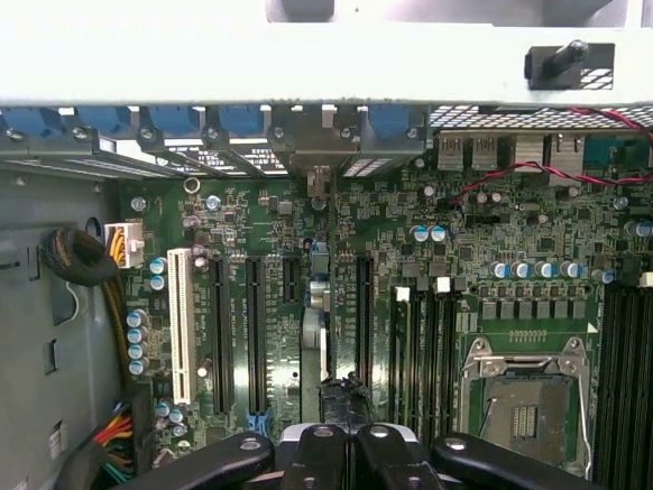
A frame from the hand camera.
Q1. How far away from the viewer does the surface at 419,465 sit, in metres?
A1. 0.09 metres from the camera.

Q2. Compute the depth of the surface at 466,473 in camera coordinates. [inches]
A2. Somewhere near 4 inches.

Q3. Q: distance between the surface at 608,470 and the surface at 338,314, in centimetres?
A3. They're about 19 centimetres apart.

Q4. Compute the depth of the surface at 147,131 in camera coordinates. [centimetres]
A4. Close to 13 centimetres.

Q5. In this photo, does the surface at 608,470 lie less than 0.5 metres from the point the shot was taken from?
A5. yes

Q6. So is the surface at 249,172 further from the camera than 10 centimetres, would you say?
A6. yes

